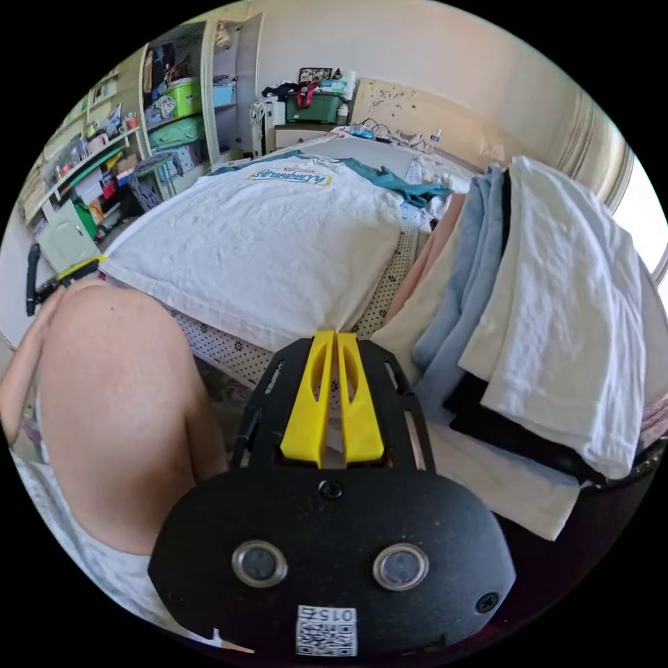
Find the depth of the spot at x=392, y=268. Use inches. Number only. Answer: 14.3
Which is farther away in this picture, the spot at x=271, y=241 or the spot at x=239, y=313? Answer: spot at x=271, y=241
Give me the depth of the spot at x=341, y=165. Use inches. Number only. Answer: 23.0
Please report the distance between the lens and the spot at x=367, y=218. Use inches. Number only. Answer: 16.5
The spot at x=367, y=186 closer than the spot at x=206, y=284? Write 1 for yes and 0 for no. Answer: 0
